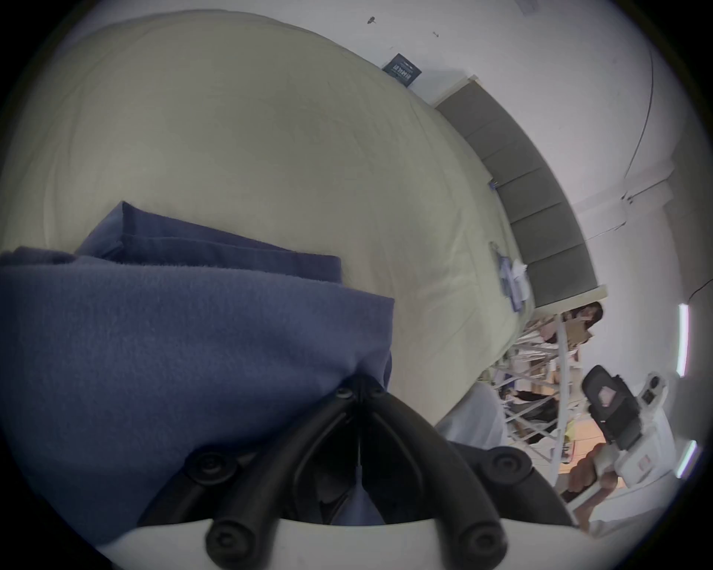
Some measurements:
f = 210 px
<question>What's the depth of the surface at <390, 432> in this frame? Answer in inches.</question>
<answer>2.5</answer>
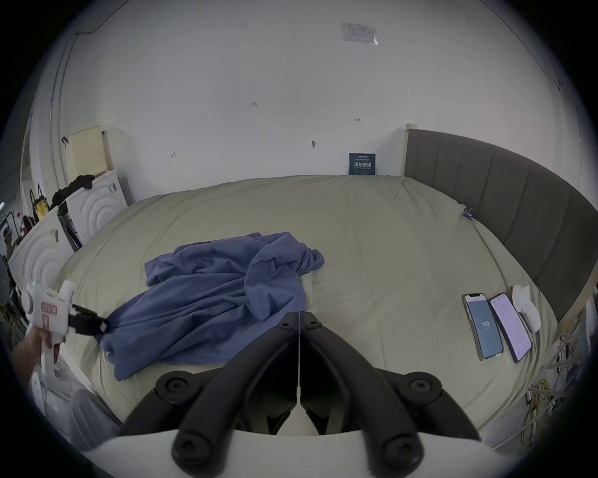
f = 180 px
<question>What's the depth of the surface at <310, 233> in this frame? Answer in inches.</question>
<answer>18.0</answer>
